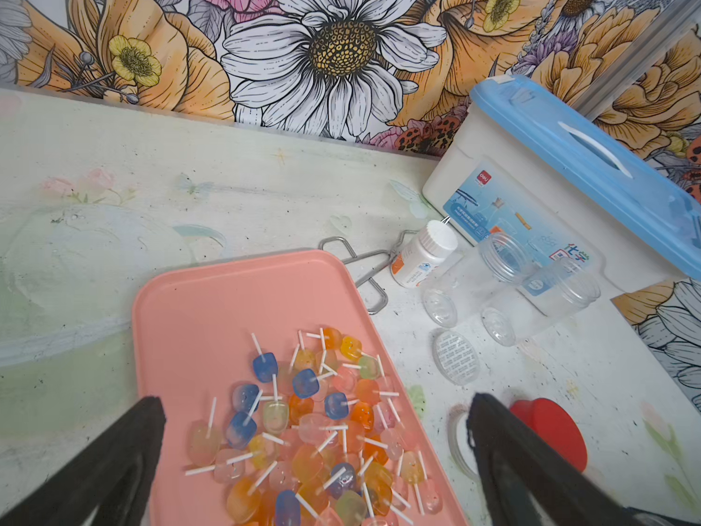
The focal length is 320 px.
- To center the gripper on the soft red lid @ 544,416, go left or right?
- right
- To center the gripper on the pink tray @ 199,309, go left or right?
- left
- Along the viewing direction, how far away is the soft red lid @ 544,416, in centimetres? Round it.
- approx. 33 cm
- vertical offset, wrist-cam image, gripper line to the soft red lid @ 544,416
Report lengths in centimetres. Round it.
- down by 22 cm
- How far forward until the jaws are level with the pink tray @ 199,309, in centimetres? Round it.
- approx. 17 cm
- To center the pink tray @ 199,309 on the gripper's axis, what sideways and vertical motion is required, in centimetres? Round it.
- left by 11 cm, down by 10 cm
